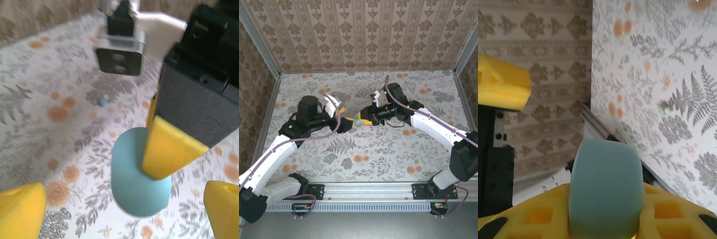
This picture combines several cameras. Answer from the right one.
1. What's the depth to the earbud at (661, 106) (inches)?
~14.1 in.
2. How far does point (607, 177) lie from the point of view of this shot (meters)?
~0.064 m.
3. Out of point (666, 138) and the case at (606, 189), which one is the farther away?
Point (666, 138).
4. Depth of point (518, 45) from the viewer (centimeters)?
~57.1 cm.
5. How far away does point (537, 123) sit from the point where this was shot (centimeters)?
~70.0 cm.
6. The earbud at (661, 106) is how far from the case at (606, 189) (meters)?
~0.322 m.
